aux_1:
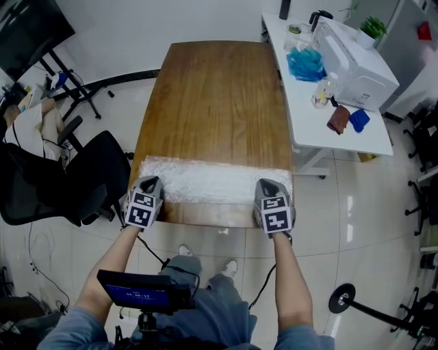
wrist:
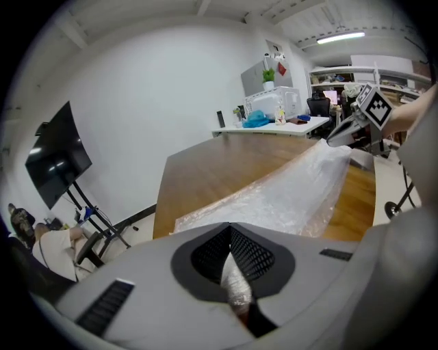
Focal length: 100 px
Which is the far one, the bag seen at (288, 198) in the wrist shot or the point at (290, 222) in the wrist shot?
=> the bag seen at (288, 198) in the wrist shot
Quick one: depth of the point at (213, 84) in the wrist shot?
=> 108.1 centimeters
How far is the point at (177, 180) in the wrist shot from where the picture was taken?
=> 33.4 centimeters
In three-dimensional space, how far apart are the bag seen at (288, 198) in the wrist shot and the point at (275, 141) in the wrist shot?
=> 33.5 centimeters
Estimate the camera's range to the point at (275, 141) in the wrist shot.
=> 42.1 centimeters
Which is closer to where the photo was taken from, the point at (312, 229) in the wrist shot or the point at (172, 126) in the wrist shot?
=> the point at (312, 229) in the wrist shot
